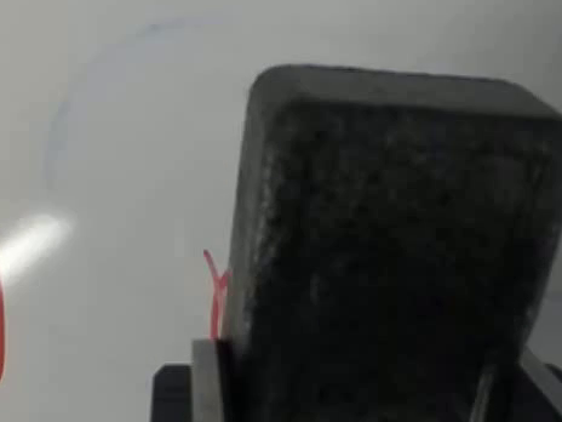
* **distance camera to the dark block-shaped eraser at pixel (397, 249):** 14.1 cm
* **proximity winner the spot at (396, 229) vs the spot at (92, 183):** the spot at (396, 229)
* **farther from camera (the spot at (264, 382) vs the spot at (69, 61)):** the spot at (69, 61)
